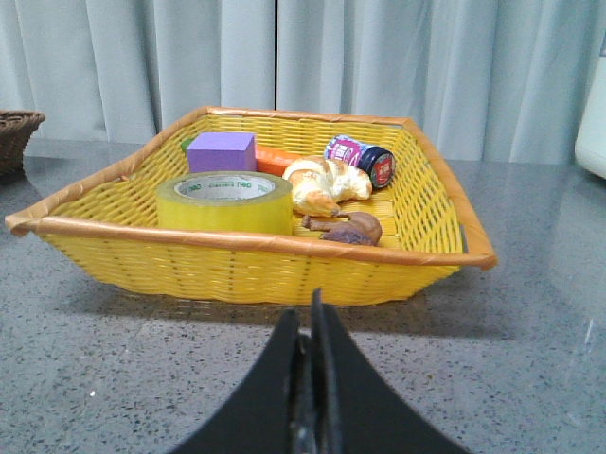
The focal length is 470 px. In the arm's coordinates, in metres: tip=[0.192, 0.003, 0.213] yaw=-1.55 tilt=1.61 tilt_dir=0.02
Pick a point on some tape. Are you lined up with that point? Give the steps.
Tape: at (224, 200)
Spot straight below the gripper: below the picture
Gap right in the picture ≈ -0.059 m
Gap up in the picture ≈ 0.229 m
Picture right, in the arm's axes = (cos(yaw), sin(yaw)) = (cos(-1.55), sin(-1.55)) = (0.021, -1.000)
Picture up, in the arm's axes = (-sin(yaw), cos(yaw)) = (1.000, 0.021)
Move = gap right × picture right + gap up × picture up = -0.059 × (0.021, -1.000) + 0.229 × (1.000, 0.021) = (0.228, 0.064) m
Target = tip + move = (0.192, 0.003) + (0.228, 0.064) = (0.420, 0.067) m
Length of the move = √(0.228² + 0.064²) = 0.237 m
Lined up (within 0.02 m)? 0.237 ≥ 0.02, so no
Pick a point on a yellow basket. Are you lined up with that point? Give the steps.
Yellow basket: at (257, 268)
Spot straight below the gripper: below the picture
Gap right in the picture ≈ -0.030 m
Gap up in the picture ≈ 0.160 m
Picture right, in the arm's axes = (cos(yaw), sin(yaw)) = (cos(-1.55), sin(-1.55)) = (0.021, -1.000)
Picture up, in the arm's axes = (-sin(yaw), cos(yaw)) = (1.000, 0.021)
Move = gap right × picture right + gap up × picture up = -0.030 × (0.021, -1.000) + 0.160 × (1.000, 0.021) = (0.159, 0.033) m
Target = tip + move = (0.192, 0.003) + (0.159, 0.033) = (0.351, 0.036) m
Length of the move = √(0.159² + 0.033²) = 0.162 m
Lined up (within 0.02 m)? 0.162 ≥ 0.02, so no
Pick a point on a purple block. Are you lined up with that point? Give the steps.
Purple block: at (220, 152)
Spot straight below the gripper: below the picture
Gap right in the picture ≈ -0.083 m
Gap up in the picture ≈ 0.362 m
Picture right, in the arm's axes = (cos(yaw), sin(yaw)) = (cos(-1.55), sin(-1.55)) = (0.021, -1.000)
Picture up, in the arm's axes = (-sin(yaw), cos(yaw)) = (1.000, 0.021)
Move = gap right × picture right + gap up × picture up = -0.083 × (0.021, -1.000) + 0.362 × (1.000, 0.021) = (0.360, 0.091) m
Target = tip + move = (0.192, 0.003) + (0.360, 0.091) = (0.552, 0.094) m
Length of the move = √(0.360² + 0.091²) = 0.371 m
Lined up (within 0.02 m)? 0.371 ≥ 0.02, so no
